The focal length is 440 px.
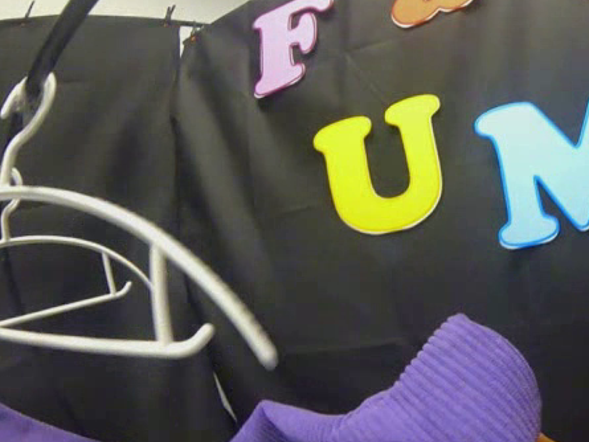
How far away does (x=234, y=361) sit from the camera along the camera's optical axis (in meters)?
1.148

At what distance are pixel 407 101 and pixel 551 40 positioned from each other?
0.368m

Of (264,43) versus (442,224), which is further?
(264,43)

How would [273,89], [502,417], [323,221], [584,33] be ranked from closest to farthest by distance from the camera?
[502,417]
[584,33]
[323,221]
[273,89]

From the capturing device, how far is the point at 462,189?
2.688 ft

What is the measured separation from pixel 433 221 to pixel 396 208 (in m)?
0.104

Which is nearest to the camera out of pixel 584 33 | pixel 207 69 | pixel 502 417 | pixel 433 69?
pixel 502 417

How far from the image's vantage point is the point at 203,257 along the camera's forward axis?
1.264m

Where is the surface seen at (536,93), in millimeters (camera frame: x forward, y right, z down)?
(731, 470, -313)

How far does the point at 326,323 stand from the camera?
1007mm

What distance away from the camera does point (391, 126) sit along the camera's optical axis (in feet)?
3.162

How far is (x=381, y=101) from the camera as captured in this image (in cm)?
97.8

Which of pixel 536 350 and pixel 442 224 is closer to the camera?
pixel 536 350

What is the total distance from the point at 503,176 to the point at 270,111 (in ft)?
2.374

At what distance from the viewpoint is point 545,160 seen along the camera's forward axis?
2.319ft

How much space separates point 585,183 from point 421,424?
2.514 ft

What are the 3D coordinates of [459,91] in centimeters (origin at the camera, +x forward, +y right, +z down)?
(84.7, 34.1, -33.0)

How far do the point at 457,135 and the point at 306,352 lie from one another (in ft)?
2.264

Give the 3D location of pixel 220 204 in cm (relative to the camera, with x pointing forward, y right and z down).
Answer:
(124.5, -22.4, -5.4)

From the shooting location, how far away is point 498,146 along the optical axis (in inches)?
30.50

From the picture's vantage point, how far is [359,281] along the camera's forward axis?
3.172 ft

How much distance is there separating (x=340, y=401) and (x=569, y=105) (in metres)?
0.936

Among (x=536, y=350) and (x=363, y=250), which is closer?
(x=536, y=350)
